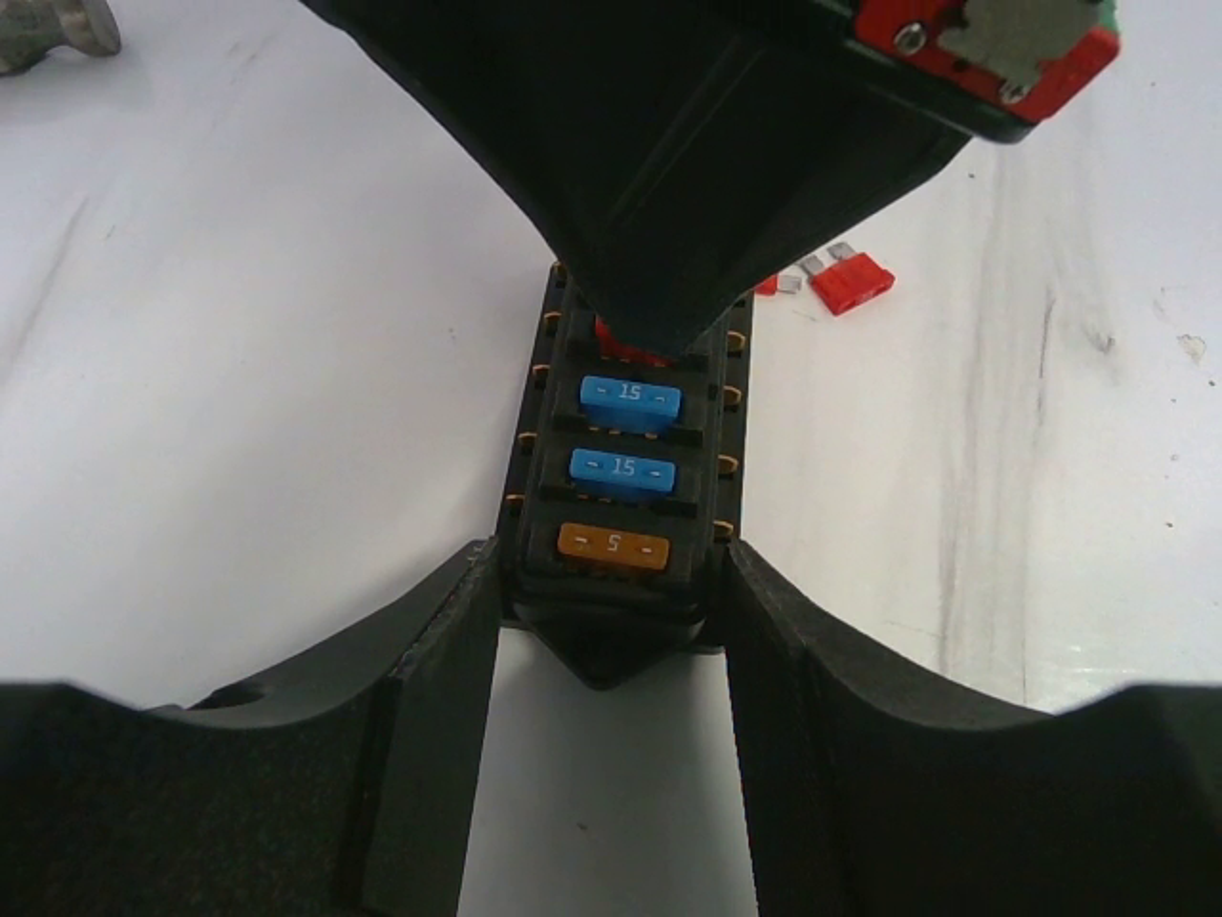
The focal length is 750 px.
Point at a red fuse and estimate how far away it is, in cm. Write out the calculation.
Position in the image: (854, 277)
Endpoints: (815, 290), (873, 260)
Apparent span = sqrt((873 - 815)^2 + (290 - 260)^2) = 65 px
True span: about 1.7 cm
Distance = focal length * true span / apparent span = 750 * 1.7 / 65 = 19.6 cm
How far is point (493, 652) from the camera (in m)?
0.129
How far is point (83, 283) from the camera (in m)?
0.195
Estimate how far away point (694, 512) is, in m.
0.134
